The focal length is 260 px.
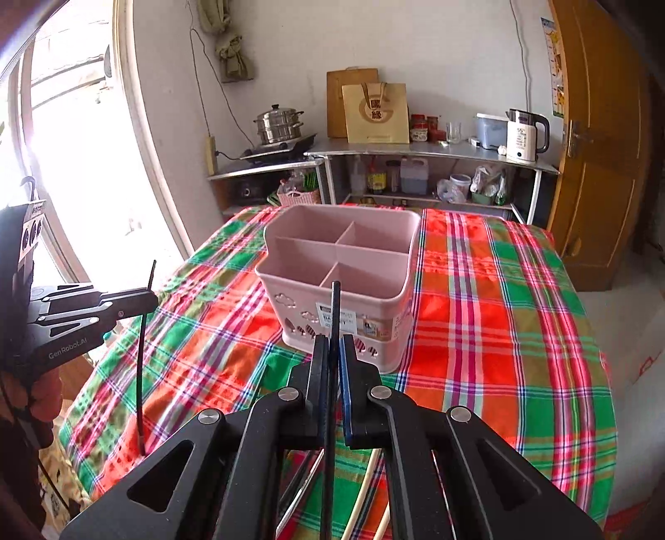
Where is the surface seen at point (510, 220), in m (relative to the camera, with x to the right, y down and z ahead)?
(1.018, -0.331, 1.158)

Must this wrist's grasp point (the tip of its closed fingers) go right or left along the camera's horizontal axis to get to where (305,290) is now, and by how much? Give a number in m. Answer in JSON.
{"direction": "left", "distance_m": 0.024}

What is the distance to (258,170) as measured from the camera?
118.9cm

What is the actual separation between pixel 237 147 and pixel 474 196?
4.950 feet

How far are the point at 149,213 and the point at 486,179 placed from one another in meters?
1.952

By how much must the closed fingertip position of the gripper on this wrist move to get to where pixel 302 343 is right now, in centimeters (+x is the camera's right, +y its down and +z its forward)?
(-3.4, 4.0, 16.7)

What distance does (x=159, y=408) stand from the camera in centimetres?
24.1

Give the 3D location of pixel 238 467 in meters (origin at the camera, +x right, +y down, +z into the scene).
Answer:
(-0.023, 0.046, 0.047)

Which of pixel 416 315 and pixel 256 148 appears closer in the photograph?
pixel 416 315

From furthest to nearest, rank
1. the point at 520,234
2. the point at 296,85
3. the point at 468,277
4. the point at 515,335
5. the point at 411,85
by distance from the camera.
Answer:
the point at 296,85 → the point at 411,85 → the point at 520,234 → the point at 468,277 → the point at 515,335

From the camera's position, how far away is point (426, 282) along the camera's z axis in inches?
13.99

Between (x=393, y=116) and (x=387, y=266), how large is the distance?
1146mm

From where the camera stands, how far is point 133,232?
293.4 cm

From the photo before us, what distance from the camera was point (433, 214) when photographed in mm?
509

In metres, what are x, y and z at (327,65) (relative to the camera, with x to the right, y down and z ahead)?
(-0.020, -1.276, 1.137)

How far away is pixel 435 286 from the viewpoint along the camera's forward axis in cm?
34.6

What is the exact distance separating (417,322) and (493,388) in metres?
0.127

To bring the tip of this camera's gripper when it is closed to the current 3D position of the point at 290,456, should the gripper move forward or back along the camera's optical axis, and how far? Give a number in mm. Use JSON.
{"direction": "forward", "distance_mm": 69}

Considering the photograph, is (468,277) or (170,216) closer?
(468,277)

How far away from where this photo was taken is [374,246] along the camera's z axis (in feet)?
0.893

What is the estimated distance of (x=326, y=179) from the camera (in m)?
1.182

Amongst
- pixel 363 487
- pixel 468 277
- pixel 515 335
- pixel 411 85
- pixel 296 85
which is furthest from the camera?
pixel 296 85

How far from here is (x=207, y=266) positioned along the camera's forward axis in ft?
1.559

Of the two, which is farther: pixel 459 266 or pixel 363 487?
pixel 459 266

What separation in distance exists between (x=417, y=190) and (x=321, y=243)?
4.268 feet

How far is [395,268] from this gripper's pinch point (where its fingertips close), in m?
0.118

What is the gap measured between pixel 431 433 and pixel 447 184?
147.5 cm
